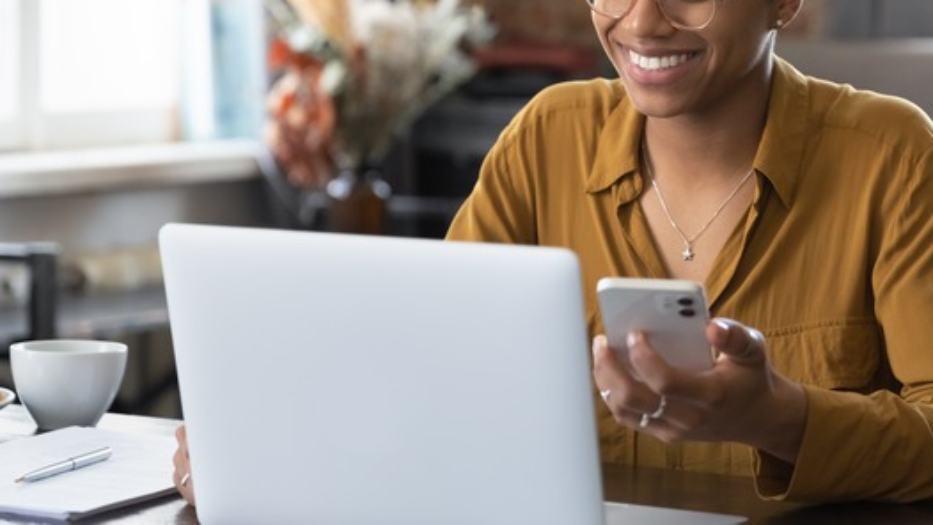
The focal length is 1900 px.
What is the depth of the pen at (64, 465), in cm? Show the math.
Edges: (15, 481), (112, 451)
True size across the view ≈ 9.3 cm
Size in the image = √((112 - 15)² + (481 - 451)²) = 102 px
Distance from the camera = focal length · true size / size in the image = 1900 · 9.3 / 102 = 173.2 cm
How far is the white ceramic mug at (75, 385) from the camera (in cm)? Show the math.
Edges: (10, 371), (125, 371)
True size across the view ≈ 11.5 cm
Size in the image = 125 - 10 = 115 px
Distance from the camera = focal length · true size / size in the image = 1900 · 11.5 / 115 = 190.0 cm
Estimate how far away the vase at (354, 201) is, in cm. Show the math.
Edges: (360, 169), (360, 234)
True size across the view ≈ 14.0 cm
Size in the image = 234 - 169 = 65 px
Distance from the camera = focal length · true size / size in the image = 1900 · 14.0 / 65 = 409.2 cm
